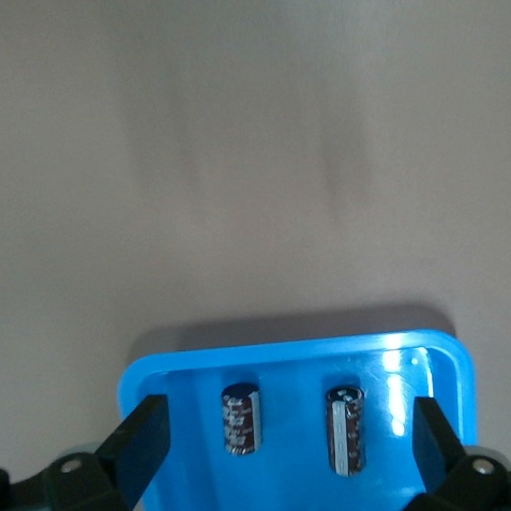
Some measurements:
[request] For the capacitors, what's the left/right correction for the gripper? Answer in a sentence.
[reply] Measured left/right from the fingertips, the capacitors sits 0.05 metres to the left.
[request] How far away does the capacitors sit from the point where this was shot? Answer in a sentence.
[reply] The distance from the camera to the capacitors is 0.31 metres.
